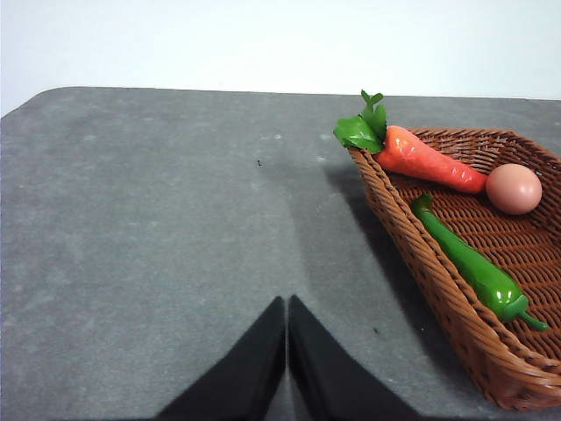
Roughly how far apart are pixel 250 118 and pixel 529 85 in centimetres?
53.7

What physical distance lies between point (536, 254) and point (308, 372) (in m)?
0.32

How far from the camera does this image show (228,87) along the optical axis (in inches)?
27.47

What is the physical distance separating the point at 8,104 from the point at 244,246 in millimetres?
597

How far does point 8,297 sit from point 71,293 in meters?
0.04

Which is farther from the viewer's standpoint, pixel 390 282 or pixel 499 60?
pixel 499 60

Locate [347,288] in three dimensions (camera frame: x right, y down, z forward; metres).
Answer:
(0.046, 0.058, 0.301)

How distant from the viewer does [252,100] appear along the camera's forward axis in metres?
0.67

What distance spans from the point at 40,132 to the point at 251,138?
266mm

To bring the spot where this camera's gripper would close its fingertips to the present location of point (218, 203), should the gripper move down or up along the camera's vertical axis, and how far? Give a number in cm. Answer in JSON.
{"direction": "up", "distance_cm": 3.7}

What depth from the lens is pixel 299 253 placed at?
332 mm

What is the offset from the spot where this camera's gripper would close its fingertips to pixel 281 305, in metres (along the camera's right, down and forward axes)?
(-0.003, -0.001, -0.003)

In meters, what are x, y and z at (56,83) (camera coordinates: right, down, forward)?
(-0.385, -0.213, 0.669)

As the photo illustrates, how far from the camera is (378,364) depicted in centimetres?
24.6

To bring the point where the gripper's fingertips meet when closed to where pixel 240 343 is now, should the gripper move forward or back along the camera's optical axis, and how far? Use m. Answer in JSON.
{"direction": "back", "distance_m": 0.032}

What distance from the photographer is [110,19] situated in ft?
2.05

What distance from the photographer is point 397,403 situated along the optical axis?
6.9cm

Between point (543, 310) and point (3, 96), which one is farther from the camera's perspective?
point (3, 96)

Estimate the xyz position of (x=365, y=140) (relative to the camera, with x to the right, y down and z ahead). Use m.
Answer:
(0.071, -0.064, 0.364)

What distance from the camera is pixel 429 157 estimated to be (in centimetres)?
37.2

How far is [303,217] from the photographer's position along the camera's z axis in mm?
378

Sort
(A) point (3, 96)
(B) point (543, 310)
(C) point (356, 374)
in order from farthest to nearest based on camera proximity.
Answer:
1. (A) point (3, 96)
2. (B) point (543, 310)
3. (C) point (356, 374)

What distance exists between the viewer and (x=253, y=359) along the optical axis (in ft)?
0.28

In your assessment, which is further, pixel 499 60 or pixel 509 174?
pixel 499 60

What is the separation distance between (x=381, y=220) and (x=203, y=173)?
0.676 ft

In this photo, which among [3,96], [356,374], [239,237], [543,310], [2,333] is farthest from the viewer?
[3,96]

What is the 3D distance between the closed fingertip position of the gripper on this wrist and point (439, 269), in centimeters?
13.4
